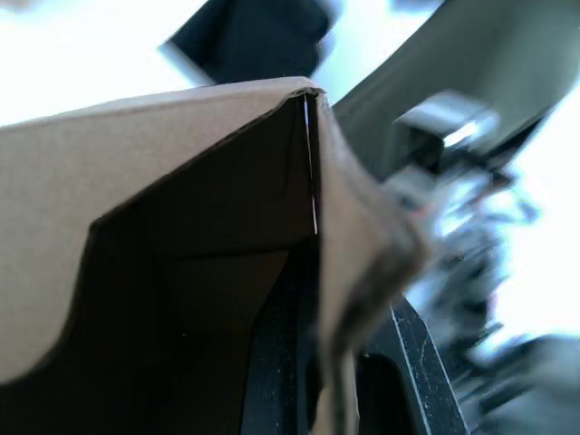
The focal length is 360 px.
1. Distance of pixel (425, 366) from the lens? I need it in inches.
2.4
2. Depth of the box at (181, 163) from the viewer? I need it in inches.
2.2
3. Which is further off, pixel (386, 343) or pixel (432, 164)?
pixel (432, 164)
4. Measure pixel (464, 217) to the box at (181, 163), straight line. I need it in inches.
8.4
